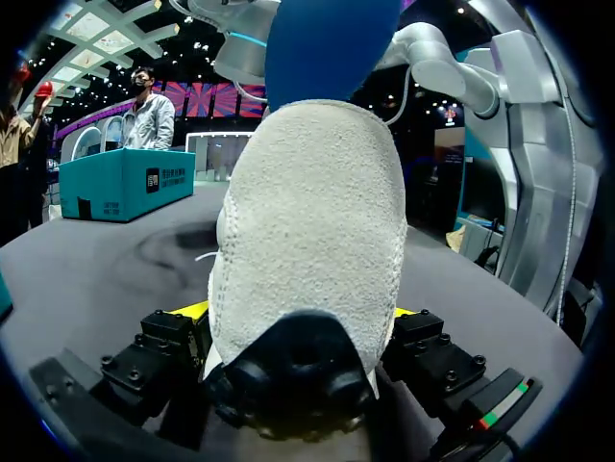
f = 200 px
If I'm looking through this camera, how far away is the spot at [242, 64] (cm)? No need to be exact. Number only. 23
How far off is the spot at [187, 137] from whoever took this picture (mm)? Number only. 4697
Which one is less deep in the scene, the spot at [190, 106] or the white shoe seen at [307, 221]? white shoe seen at [307, 221]
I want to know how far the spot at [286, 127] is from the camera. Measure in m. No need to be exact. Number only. 0.06
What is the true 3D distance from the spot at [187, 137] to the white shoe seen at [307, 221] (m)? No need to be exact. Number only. 6.22
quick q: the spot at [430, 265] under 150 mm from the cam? no
